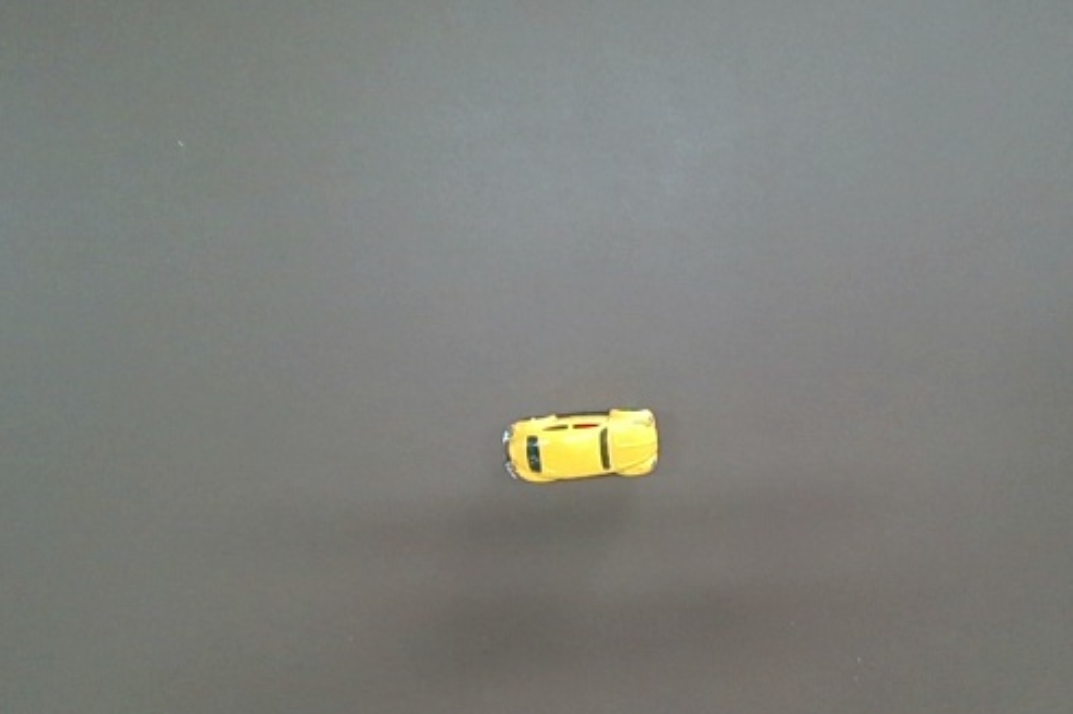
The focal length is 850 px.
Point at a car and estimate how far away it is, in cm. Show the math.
Location: (580, 445)
Edges: (506, 450), (658, 441)
Size in the image = √((658 − 506)² + (450 − 441)²) = 152 px
Actual size ≈ 10.8 cm
Depth = focal length × actual size / size in the image = 850 × 10.8 / 152 = 60.4 cm
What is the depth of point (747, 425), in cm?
61.7
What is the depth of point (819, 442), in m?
0.62
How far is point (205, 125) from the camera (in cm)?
57.3
